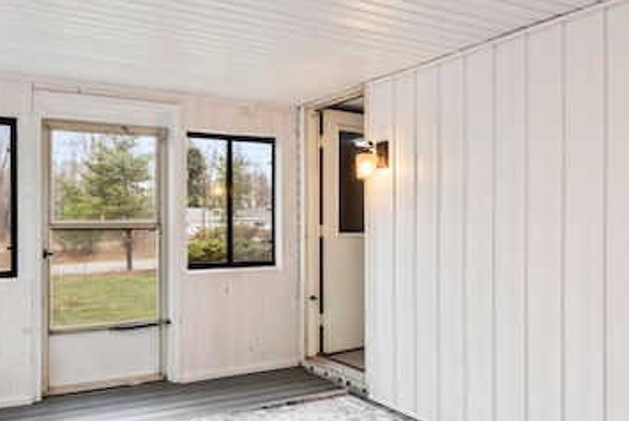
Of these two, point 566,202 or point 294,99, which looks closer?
point 566,202

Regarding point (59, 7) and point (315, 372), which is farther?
point (315, 372)

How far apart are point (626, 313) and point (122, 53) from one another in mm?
3287

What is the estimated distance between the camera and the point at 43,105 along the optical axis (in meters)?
4.40

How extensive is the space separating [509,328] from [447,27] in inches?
70.2

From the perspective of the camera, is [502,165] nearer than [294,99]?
Yes

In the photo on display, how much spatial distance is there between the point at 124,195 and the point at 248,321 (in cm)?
160

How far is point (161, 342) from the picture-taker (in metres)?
5.08

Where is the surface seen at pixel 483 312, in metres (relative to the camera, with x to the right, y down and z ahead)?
(1.05, 0.63, 3.61)

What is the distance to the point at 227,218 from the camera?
5.25 m

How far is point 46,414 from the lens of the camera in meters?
4.06

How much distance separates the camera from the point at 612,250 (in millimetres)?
2932

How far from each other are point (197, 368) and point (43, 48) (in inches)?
114

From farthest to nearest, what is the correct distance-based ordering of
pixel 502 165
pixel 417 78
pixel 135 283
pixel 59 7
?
pixel 135 283, pixel 417 78, pixel 502 165, pixel 59 7

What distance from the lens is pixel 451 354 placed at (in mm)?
3848

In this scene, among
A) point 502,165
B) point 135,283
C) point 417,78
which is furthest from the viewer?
point 135,283

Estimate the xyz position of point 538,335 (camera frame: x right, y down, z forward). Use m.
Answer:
(1.26, 0.71, 3.29)

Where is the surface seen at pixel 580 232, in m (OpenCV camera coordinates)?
(1.39, 0.12, 3.08)

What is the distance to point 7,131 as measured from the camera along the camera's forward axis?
4.32 meters

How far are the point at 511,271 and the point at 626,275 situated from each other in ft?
2.22

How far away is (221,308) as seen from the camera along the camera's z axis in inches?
203

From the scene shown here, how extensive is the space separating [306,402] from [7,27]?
3.25 m

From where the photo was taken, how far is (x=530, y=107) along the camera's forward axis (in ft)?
10.9
